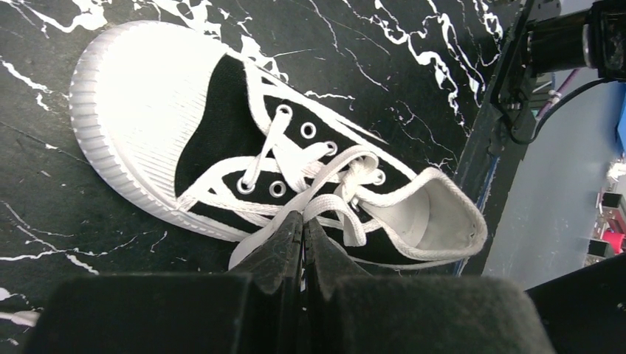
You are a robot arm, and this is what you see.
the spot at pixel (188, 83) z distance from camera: 5.5 inches
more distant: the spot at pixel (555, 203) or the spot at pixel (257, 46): the spot at pixel (555, 203)
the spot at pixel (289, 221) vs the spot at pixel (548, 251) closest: the spot at pixel (289, 221)
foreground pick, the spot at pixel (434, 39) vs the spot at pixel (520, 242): the spot at pixel (434, 39)
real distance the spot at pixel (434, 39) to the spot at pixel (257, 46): 7.3 inches
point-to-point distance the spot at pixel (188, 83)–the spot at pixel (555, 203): 23.2 inches
